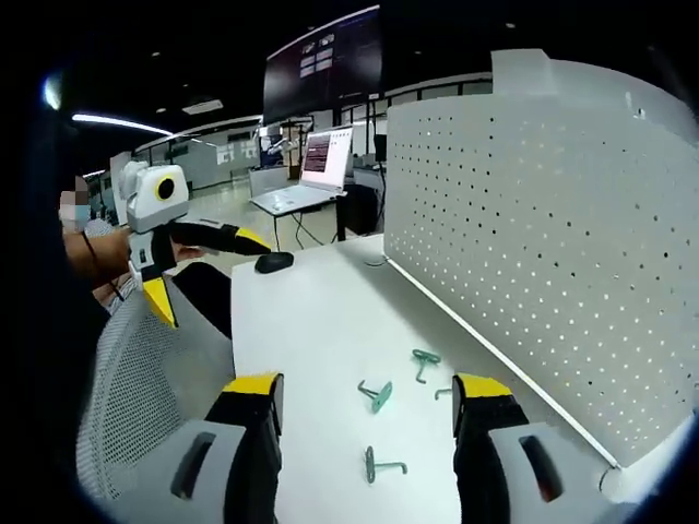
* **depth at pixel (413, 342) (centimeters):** 34.7
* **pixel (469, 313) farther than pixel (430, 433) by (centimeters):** 14.5
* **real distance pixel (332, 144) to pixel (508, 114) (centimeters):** 67.3
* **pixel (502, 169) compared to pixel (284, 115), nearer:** pixel (502, 169)
